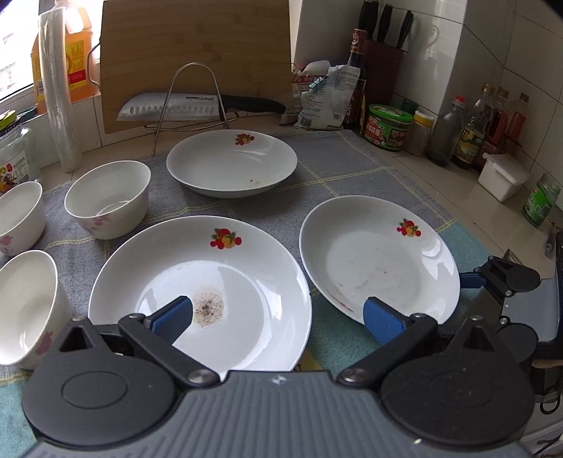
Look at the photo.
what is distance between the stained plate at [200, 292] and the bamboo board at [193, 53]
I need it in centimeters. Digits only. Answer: 39
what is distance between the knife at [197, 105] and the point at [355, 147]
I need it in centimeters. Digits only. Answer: 31
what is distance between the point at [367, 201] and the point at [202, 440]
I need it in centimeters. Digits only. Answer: 31
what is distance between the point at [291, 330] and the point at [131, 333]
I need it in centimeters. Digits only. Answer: 13
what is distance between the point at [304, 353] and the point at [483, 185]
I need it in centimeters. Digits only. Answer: 59
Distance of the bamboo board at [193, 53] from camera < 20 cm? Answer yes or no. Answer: No
